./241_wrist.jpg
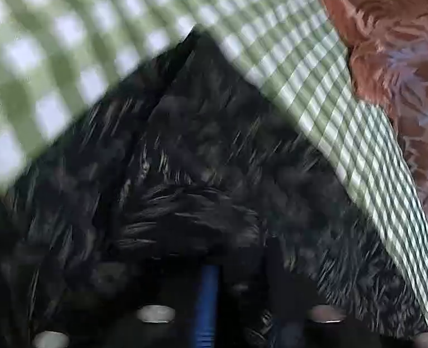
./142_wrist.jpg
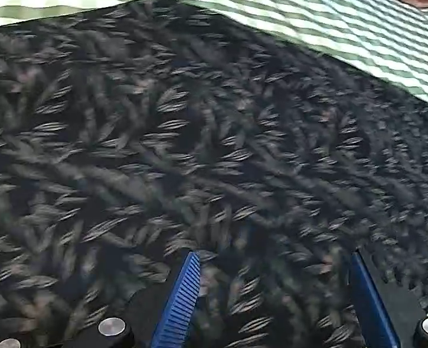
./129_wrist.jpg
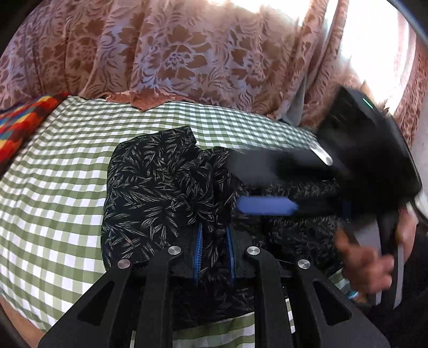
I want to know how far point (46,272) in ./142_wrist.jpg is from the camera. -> 4.5 in
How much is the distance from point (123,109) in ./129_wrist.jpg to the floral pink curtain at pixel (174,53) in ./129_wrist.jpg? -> 8.6 in
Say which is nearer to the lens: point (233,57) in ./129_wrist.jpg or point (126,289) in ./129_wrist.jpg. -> point (126,289) in ./129_wrist.jpg
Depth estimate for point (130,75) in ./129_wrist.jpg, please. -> 14.6 in
